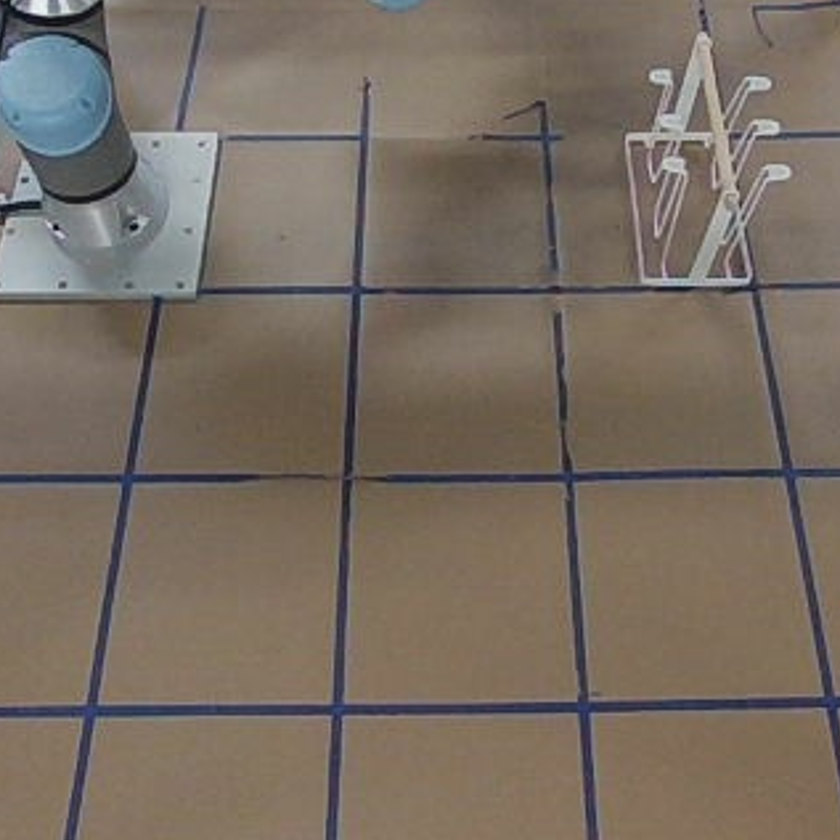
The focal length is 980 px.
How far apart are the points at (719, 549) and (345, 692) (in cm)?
40.8
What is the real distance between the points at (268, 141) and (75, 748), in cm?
75.5
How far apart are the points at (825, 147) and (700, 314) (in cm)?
31.9
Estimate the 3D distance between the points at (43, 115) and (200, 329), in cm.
29.2
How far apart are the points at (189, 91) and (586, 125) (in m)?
0.543
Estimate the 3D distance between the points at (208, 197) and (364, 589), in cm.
53.8
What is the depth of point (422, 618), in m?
0.986
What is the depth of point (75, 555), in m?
1.025
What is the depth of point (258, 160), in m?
1.284
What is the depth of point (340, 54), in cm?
137.8
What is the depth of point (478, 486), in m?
1.057
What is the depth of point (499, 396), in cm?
111.1
